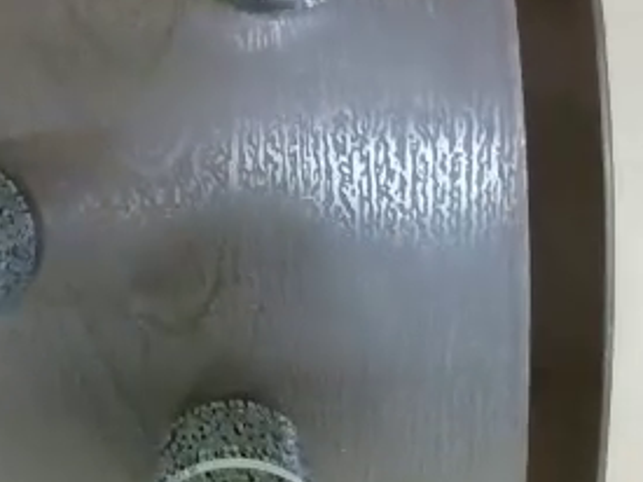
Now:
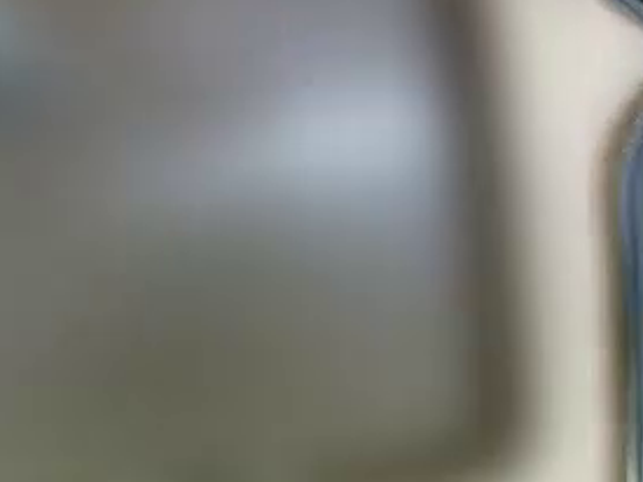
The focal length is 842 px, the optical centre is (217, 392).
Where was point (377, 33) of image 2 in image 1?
[463, 273]
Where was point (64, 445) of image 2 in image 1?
out of view
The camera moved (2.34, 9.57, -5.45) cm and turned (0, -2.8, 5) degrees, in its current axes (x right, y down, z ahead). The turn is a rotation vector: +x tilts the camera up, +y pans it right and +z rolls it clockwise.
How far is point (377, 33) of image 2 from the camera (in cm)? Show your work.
Match in image 1: (463, 273)
Lens distortion: too large to triangulate
Depth by eye ~ 30.6 cm
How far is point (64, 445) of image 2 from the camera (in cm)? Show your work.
Match in image 1: out of view, so can't triangulate
Depth by eye ~ 36.4 cm
